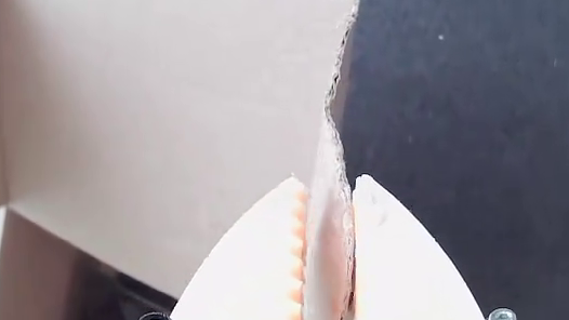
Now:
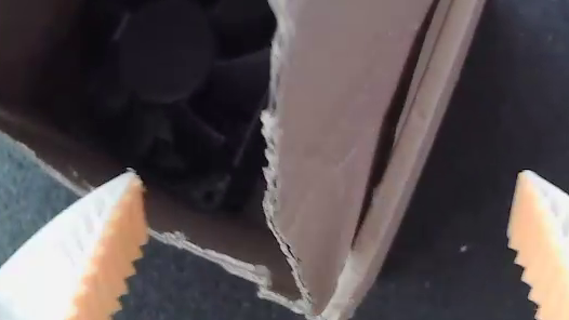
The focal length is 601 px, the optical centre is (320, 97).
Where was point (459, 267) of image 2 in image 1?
out of view
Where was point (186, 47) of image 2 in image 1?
out of view
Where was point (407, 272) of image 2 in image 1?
out of view
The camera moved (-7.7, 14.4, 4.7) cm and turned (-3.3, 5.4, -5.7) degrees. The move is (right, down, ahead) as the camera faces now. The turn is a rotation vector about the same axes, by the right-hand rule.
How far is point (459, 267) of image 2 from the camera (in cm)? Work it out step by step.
Same point in image 1: out of view, so can't triangulate
Depth by eye ≈ 21.8 cm
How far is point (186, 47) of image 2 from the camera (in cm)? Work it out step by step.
Same point in image 1: out of view, so can't triangulate
Depth by eye ≈ 22.7 cm
